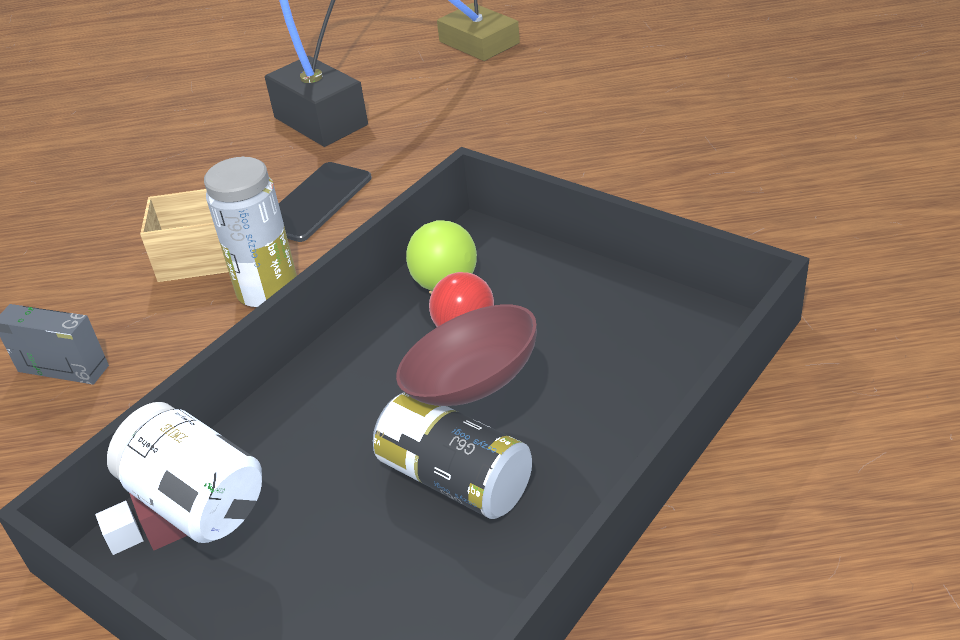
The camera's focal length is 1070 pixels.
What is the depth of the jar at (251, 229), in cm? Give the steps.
True size ≈ 6.4 cm
Edges: (219, 239), (282, 220)
Apparent size = √((282 - 219)² + (239 - 220)²) = 66 px
Depth = focal length · true size / apparent size = 1070 · 6.4 / 66 = 103.8 cm
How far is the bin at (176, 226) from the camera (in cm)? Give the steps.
True size ≈ 9.7 cm
Edges: (168, 194), (190, 276)
Apparent size = √((190 - 168)² + (276 - 194)²) = 85 px
Depth = focal length · true size / apparent size = 1070 · 9.7 / 85 = 122.1 cm
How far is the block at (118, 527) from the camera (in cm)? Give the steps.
True size ≈ 3.6 cm
Edges: (110, 507), (127, 547)
Apparent size = √((127 - 110)² + (547 - 507)²) = 43 px
Depth = focal length · true size / apparent size = 1070 · 3.6 / 43 = 89.6 cm
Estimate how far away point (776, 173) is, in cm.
121.1
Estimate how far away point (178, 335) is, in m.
1.088
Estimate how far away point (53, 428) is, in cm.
100.2
